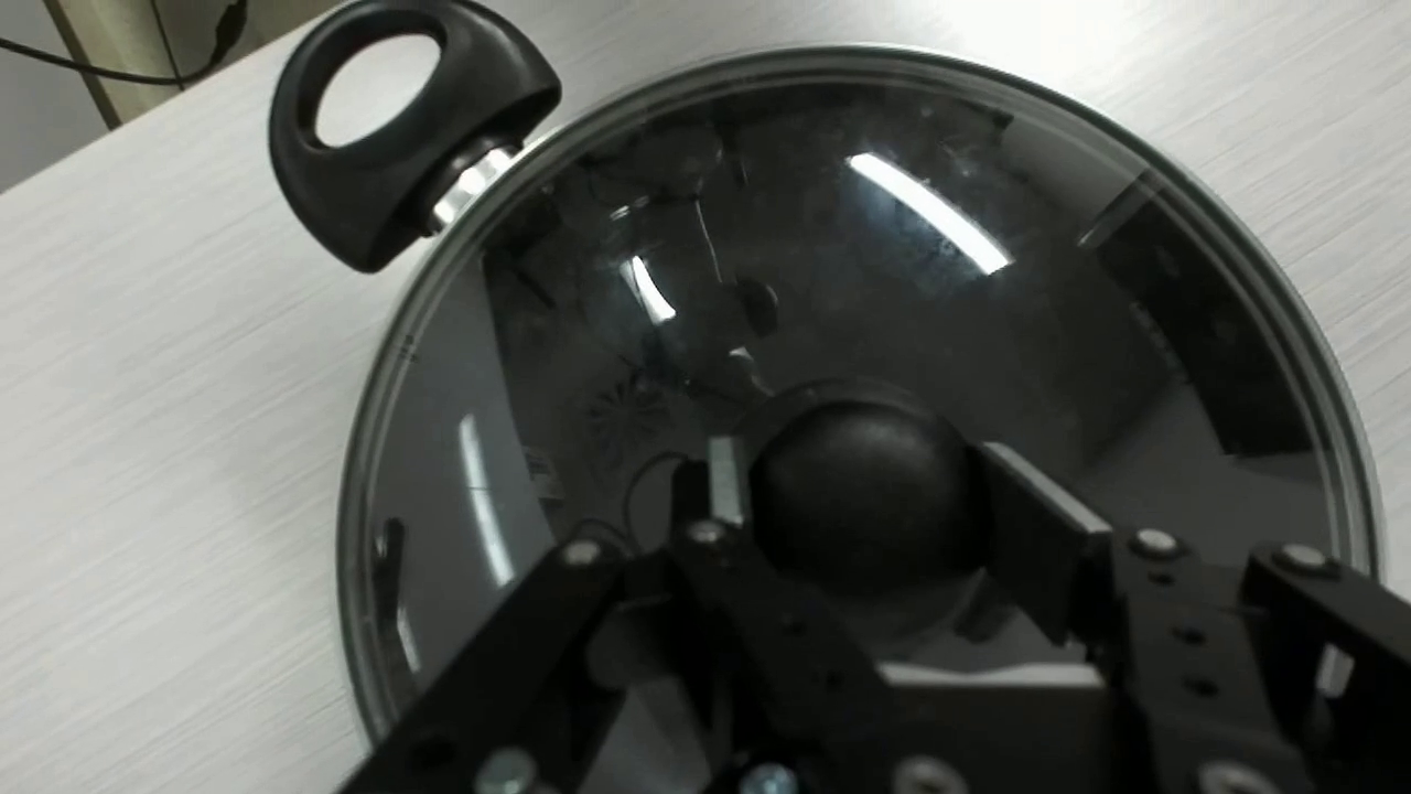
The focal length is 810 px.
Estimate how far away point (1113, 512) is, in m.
0.20
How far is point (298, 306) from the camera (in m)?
0.32
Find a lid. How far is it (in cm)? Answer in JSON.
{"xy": [840, 211], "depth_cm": 21.8}
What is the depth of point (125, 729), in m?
0.30
